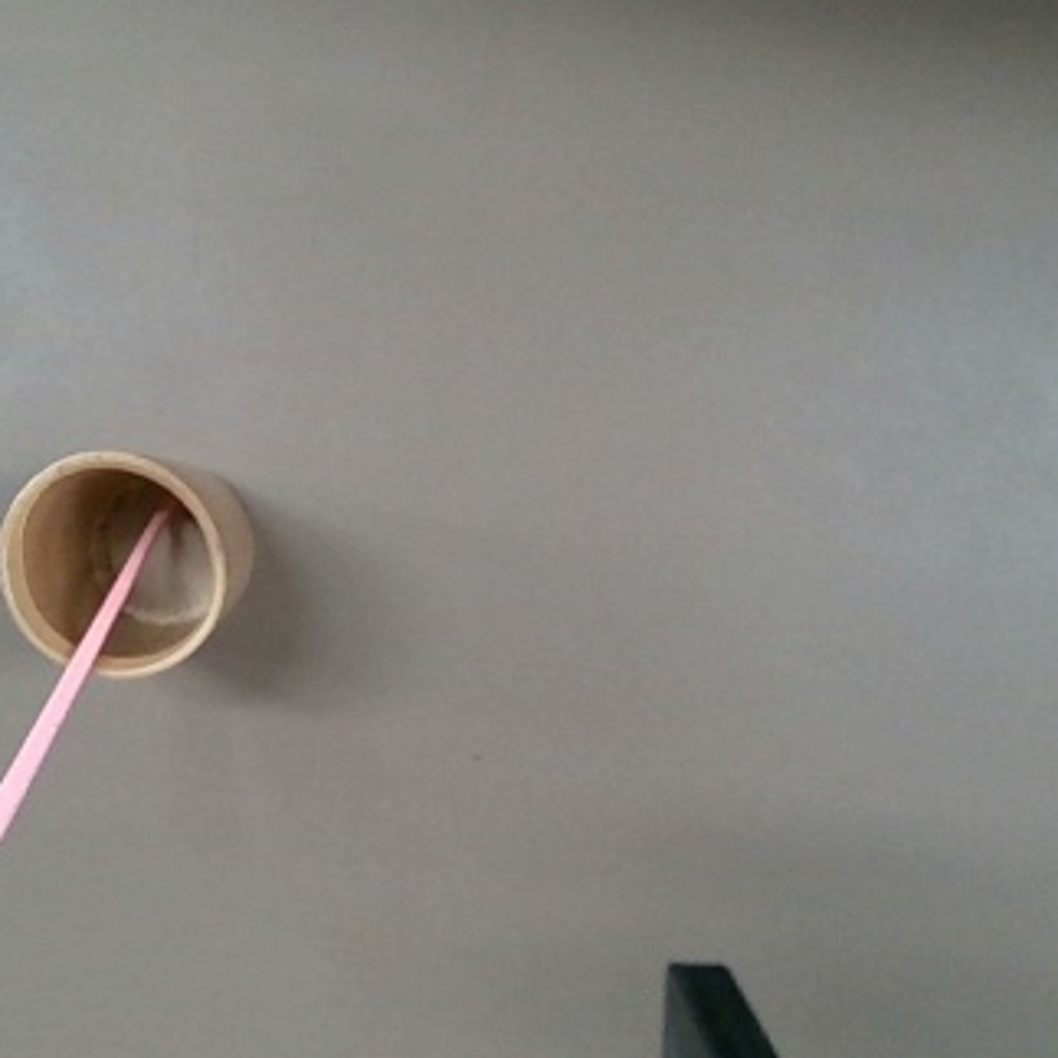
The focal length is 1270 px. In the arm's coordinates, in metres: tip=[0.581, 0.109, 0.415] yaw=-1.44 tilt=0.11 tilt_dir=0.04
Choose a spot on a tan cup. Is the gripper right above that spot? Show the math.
Tan cup: at (70, 529)
Where the gripper would land: (347, 659)
Offset right in the picture ≈ -0.113 m
Offset up in the picture ≈ 0.060 m
Picture right, in the arm's axes = (cos(yaw), sin(yaw)) = (cos(-1.44), sin(-1.44)) = (0.130, -0.991)
Picture up, in the arm's axes = (-sin(yaw), cos(yaw)) = (0.991, 0.130)
Move = offset right × picture right + offset up × picture up = -0.113 × (0.130, -0.991) + 0.060 × (0.991, 0.130) = (0.045, 0.120) m
Target = tip + move = (0.581, 0.109) + (0.045, 0.120) = (0.626, 0.229) m
Length of the move = √(0.045² + 0.120²) = 0.128 m
Lined up (within 0.02 m)? 0.128 ≥ 0.02, so no
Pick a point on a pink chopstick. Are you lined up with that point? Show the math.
Pink chopstick: at (27, 764)
Where the gripper would land: (347, 659)
Offset right in the picture ≈ -0.100 m
Offset up in the picture ≈ -0.014 m
Picture right, in the arm's axes = (cos(yaw), sin(yaw)) = (cos(-1.44), sin(-1.44)) = (0.130, -0.991)
Picture up, in the arm's axes = (-sin(yaw), cos(yaw)) = (0.991, 0.130)
Move = offset right × picture right + offset up × picture up = -0.100 × (0.130, -0.991) + (-0.014) × (0.991, 0.130) = (-0.027, 0.097) m
Target = tip + move = (0.581, 0.109) + (-0.027, 0.097) = (0.554, 0.206) m
Length of the move = √((-0.027)² + 0.097²) = 0.101 m
Lined up (within 0.02 m)? 0.101 ≥ 0.02, so no
